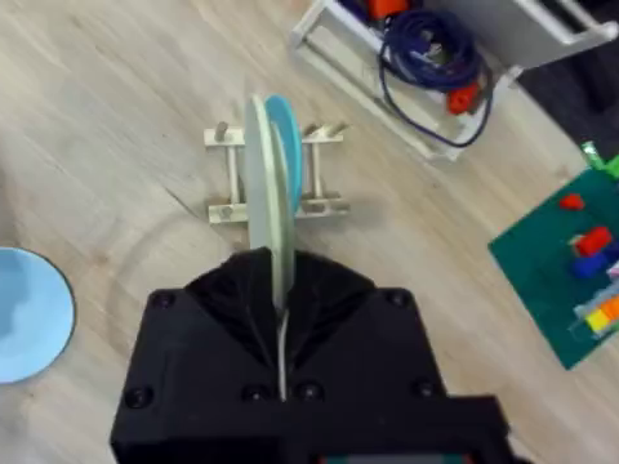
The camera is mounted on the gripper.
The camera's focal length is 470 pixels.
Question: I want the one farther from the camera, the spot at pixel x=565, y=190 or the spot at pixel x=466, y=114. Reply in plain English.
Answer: Looking at the spot at pixel x=565, y=190 and the spot at pixel x=466, y=114, the one further back is the spot at pixel x=565, y=190.

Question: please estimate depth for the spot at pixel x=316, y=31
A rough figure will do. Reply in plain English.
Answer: Measured from the camera, the spot at pixel x=316, y=31 is 17 inches away.

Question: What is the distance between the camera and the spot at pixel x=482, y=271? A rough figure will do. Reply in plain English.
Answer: From where the picture was taken, the spot at pixel x=482, y=271 is about 19 inches away.

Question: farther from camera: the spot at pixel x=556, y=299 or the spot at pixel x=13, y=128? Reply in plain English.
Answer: Between the spot at pixel x=13, y=128 and the spot at pixel x=556, y=299, the one that lies farther from the camera is the spot at pixel x=556, y=299.

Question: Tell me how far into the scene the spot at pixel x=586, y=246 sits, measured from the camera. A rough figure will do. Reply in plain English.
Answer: Looking through the camera, the spot at pixel x=586, y=246 is about 19 inches away.

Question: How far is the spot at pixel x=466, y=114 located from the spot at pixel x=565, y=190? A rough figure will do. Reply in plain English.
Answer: The segment joining the spot at pixel x=466, y=114 and the spot at pixel x=565, y=190 has a length of 6 inches.

